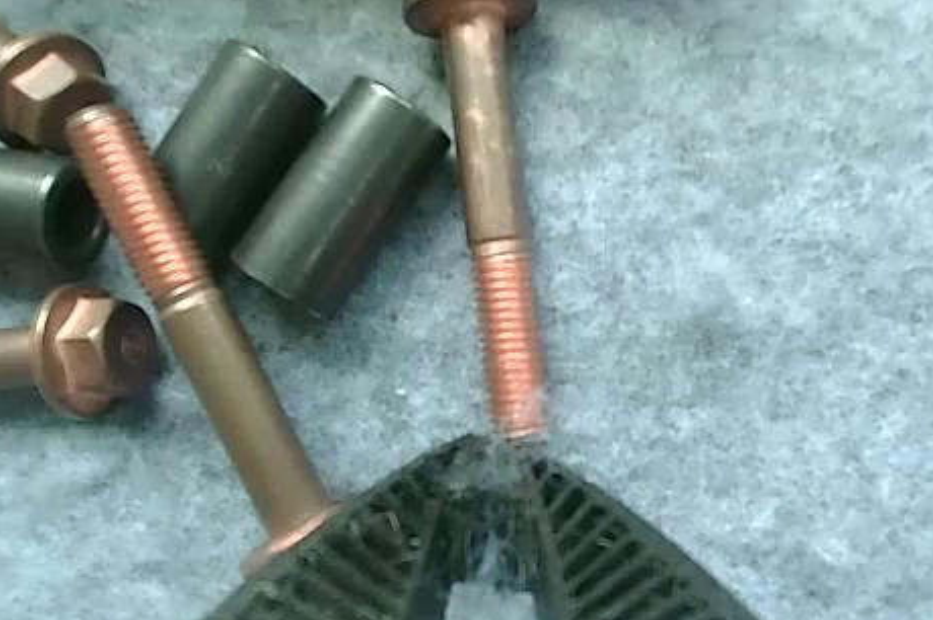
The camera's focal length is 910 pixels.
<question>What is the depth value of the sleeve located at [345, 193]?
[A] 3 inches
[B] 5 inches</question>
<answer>B</answer>
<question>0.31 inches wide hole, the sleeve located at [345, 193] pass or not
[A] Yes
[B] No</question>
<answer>B</answer>
